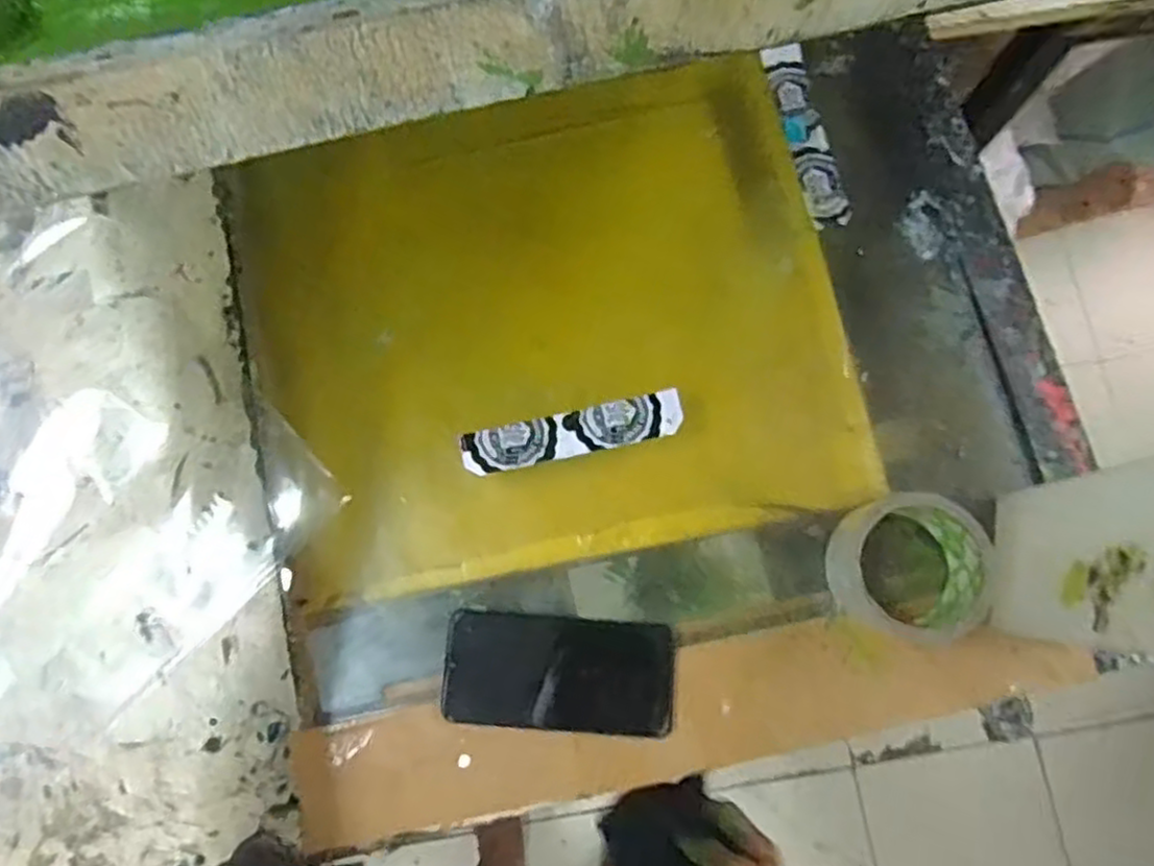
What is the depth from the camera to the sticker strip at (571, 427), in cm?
54.5
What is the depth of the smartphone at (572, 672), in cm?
51.4
